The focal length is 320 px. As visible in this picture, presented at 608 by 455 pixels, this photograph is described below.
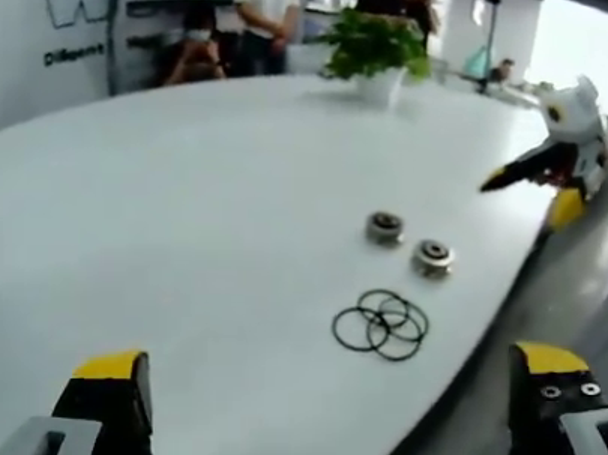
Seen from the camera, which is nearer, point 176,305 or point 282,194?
point 176,305

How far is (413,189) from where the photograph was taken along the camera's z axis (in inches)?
17.29

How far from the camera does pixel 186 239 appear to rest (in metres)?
0.313

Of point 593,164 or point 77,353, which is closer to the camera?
point 77,353

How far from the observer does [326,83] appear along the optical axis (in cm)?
119.9

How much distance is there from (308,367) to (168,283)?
14.0 centimetres

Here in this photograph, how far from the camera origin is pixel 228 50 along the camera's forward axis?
1.924 m

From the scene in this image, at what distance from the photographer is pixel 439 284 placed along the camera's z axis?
11.02 inches

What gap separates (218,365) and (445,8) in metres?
5.239

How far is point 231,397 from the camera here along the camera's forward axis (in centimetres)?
18.3

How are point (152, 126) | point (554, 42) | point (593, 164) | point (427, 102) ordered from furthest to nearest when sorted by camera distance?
point (554, 42), point (427, 102), point (152, 126), point (593, 164)

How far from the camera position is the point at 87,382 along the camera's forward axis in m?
0.074

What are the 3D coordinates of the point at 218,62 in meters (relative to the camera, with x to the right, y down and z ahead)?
(-0.510, -0.946, 1.625)

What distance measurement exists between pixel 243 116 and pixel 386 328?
618 millimetres

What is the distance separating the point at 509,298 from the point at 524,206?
22.6cm

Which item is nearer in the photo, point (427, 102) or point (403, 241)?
point (403, 241)

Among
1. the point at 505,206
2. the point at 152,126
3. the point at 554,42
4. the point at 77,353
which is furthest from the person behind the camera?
the point at 554,42

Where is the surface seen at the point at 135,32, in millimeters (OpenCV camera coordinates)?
(-1338, -1473, 1877)

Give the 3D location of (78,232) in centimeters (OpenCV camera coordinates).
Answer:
(-26.1, 1.0, 30.3)

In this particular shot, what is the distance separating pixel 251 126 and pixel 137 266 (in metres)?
0.445

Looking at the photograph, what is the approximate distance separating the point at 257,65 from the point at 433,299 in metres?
1.998

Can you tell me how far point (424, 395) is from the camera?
187 mm

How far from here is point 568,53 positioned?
290.9 cm
